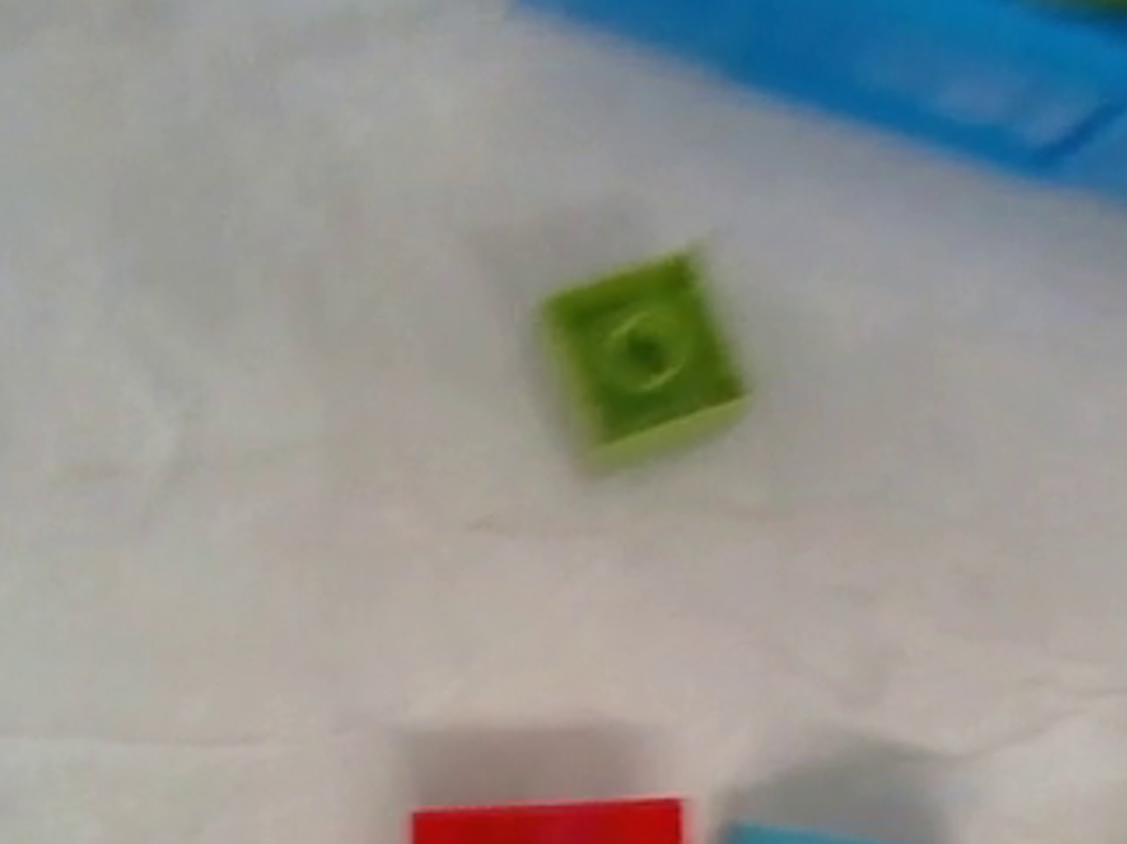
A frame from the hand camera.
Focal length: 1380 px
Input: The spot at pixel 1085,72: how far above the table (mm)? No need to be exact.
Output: 55 mm
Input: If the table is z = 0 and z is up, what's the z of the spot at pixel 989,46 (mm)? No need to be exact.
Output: 53 mm
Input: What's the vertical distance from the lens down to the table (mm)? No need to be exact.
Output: 264 mm
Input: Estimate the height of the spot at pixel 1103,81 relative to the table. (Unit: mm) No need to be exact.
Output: 54 mm
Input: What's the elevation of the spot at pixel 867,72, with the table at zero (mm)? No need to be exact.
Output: 34 mm
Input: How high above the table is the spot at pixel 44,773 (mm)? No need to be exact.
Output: 0 mm
